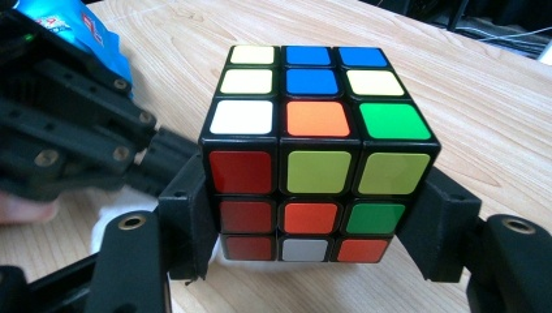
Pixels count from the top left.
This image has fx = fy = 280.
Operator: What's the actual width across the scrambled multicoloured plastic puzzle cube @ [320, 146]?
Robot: That'd be about 2.0 inches.
